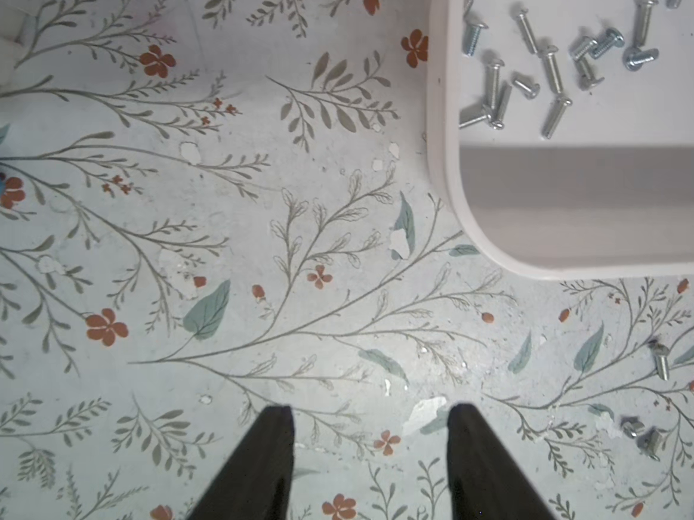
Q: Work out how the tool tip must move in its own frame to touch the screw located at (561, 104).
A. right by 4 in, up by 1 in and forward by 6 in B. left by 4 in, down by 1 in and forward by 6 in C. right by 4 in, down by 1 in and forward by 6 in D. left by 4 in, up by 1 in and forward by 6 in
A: A
